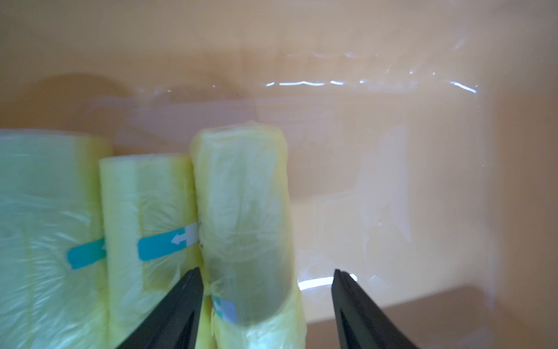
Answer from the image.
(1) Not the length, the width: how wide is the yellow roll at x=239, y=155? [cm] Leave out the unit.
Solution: 4
